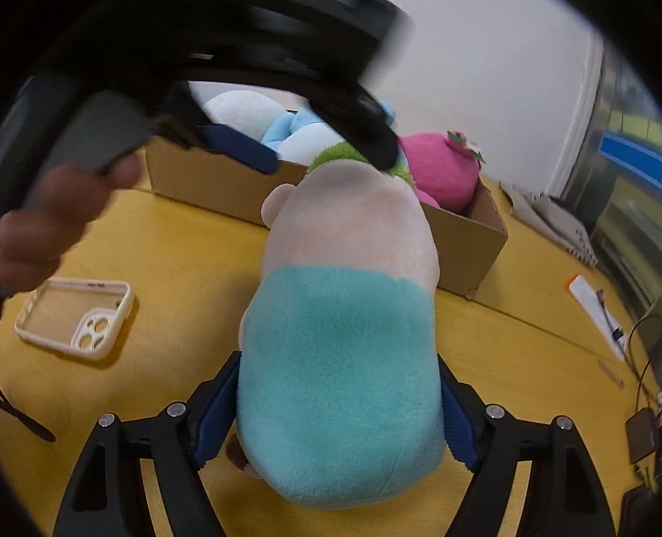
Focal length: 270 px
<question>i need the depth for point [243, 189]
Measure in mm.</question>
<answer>About 260 mm.</answer>
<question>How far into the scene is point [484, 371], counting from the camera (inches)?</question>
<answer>About 7.2 in.</answer>
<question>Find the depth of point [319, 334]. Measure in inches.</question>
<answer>About 3.5 in.</answer>
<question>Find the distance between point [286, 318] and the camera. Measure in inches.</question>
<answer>About 3.7 in.</answer>
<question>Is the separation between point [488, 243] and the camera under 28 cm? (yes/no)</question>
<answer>Yes.</answer>
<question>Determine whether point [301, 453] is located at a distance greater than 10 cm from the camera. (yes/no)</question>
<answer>No.</answer>
